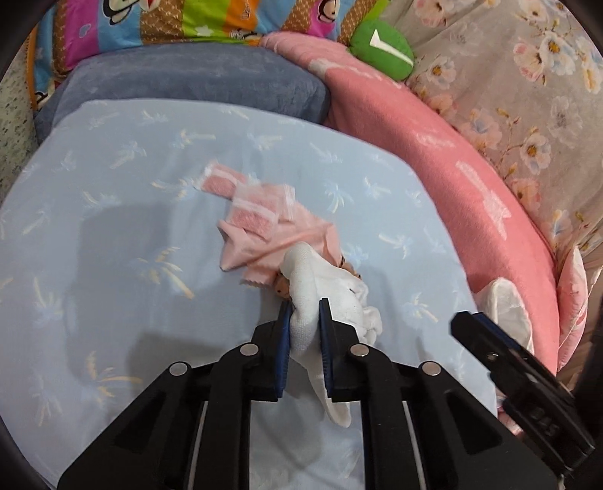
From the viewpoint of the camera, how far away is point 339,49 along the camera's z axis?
0.740 metres

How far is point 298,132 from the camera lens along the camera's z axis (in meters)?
0.317

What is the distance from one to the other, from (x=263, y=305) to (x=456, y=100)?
1.191 meters

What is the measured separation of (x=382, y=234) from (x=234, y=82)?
1.471 ft

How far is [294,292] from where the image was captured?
0.117 m

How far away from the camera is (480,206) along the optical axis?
379 millimetres

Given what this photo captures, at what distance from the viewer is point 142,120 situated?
227 millimetres

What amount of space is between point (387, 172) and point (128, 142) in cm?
37.8

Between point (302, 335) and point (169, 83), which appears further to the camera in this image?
point (169, 83)

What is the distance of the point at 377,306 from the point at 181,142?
0.277 meters

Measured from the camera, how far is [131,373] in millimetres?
106

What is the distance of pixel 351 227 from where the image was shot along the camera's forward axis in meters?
0.250

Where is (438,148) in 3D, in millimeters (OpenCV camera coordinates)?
(312, -221, 438)

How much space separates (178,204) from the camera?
0.186 meters

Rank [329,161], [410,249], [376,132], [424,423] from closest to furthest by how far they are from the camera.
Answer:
[424,423]
[410,249]
[329,161]
[376,132]

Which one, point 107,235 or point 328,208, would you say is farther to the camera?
point 328,208

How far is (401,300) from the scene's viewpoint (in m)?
0.222

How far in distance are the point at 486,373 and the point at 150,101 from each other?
0.634 meters

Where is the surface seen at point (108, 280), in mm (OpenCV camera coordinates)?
(-145, 26, 129)

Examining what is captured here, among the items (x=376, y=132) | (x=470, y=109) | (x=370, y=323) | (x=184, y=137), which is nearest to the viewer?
(x=370, y=323)

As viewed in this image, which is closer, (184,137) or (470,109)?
(184,137)

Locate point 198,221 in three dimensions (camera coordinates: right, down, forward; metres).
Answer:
(-0.087, -0.020, 0.185)

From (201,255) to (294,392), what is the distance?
124 millimetres
